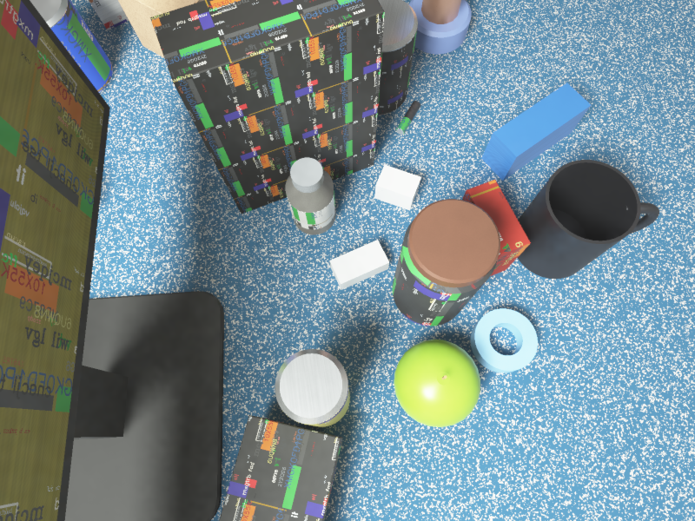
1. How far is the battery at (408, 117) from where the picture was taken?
roughly 57.2 cm
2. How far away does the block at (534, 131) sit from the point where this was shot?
roughly 51.7 cm
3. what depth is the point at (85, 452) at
roughly 45.7 cm
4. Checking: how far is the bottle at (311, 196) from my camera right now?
roughly 46.5 cm
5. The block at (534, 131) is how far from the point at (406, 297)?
roughly 23.2 cm
